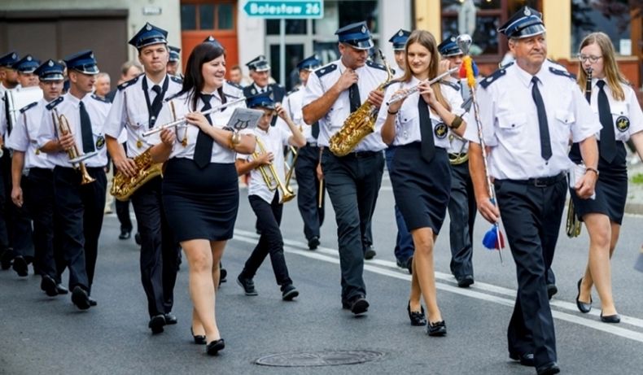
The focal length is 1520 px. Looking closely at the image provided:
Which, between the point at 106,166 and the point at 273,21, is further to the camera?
the point at 273,21

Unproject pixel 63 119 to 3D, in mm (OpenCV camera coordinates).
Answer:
(-2057, -544, 12078)

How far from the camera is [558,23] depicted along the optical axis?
33.6 m

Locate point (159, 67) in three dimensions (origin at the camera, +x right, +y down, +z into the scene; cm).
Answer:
(-113, -83, 1059)

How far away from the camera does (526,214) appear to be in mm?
8508

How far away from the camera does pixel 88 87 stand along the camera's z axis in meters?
12.0

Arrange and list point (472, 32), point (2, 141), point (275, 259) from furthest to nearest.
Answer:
point (472, 32) > point (2, 141) > point (275, 259)

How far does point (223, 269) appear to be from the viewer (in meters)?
13.3

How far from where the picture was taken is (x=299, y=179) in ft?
53.5

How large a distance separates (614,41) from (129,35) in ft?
34.5

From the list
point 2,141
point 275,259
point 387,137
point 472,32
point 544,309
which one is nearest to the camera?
point 544,309

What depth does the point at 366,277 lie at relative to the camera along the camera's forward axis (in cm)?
1309

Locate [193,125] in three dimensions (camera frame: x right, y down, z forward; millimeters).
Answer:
(-797, -385, 9438)

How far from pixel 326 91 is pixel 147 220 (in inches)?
64.4

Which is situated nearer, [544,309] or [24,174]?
[544,309]

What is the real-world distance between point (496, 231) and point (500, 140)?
71 centimetres

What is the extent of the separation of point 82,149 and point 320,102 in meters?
2.16

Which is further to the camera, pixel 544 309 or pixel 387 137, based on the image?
pixel 387 137

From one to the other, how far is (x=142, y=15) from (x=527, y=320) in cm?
2520

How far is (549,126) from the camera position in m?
8.53

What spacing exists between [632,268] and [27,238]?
579cm

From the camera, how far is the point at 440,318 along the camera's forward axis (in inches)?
388

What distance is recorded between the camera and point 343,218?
11062 millimetres
